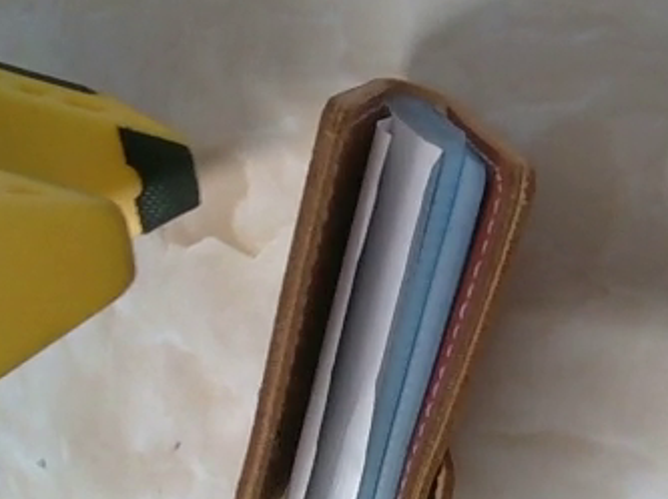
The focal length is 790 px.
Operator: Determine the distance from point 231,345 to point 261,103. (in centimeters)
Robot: 6.3 centimeters
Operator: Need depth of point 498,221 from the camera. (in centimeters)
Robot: 9.9 centimeters
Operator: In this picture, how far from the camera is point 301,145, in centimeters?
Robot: 19.1 centimeters
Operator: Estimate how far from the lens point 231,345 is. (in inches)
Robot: 8.4 inches
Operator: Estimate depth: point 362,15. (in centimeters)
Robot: 17.6 centimeters
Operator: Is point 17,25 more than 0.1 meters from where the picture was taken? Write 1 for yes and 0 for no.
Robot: 1
